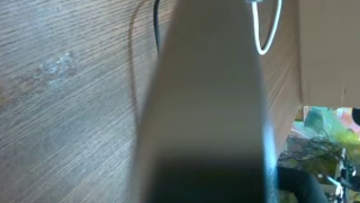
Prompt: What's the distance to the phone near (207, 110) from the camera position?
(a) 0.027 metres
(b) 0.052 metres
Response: b

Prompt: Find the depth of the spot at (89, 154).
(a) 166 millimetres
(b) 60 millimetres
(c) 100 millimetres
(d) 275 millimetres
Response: d

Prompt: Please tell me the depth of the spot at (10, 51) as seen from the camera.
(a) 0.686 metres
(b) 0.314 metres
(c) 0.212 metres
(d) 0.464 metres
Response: c

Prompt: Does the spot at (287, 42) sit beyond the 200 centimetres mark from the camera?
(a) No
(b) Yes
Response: a

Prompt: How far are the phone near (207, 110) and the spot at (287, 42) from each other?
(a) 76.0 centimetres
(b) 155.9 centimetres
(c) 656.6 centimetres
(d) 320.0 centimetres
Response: a

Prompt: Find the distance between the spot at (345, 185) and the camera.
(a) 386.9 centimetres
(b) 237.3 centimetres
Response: b

